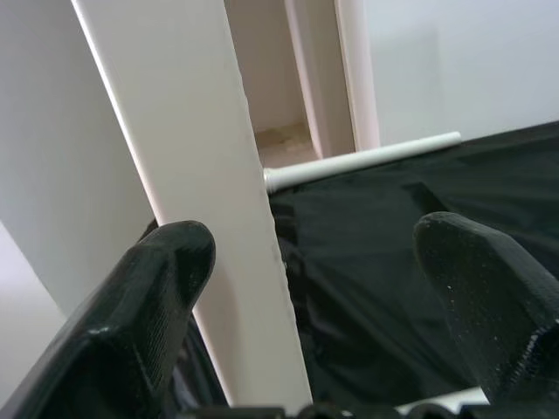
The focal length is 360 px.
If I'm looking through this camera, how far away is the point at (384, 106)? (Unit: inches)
Its depth is about 29.9 in.

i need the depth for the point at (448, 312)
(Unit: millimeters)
Roughly 88 mm.

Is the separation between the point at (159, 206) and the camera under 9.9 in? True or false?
True.

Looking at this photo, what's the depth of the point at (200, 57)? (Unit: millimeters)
Close to 99 mm.

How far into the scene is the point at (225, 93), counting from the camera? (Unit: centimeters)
Roughly 10.4 cm from the viewpoint.

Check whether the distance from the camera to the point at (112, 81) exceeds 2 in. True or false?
True.

